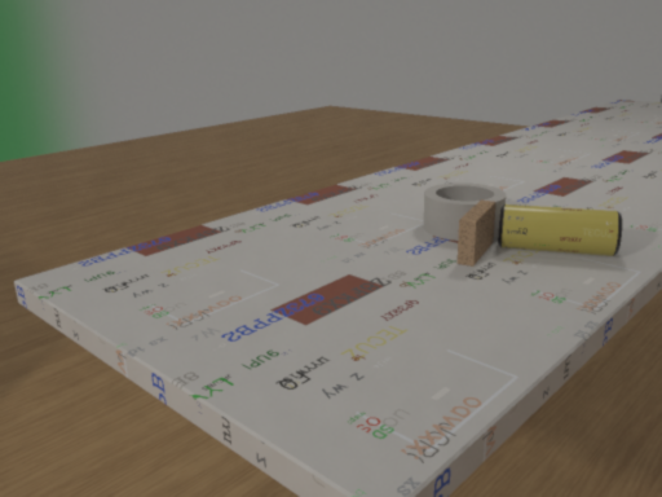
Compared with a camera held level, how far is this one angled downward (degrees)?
21°.
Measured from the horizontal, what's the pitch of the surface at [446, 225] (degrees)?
90°.
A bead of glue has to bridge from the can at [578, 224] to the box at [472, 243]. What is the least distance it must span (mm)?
6 mm.
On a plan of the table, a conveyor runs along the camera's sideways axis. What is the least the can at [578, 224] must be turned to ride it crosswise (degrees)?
72°.
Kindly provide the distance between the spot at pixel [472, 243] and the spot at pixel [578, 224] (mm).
126 mm.
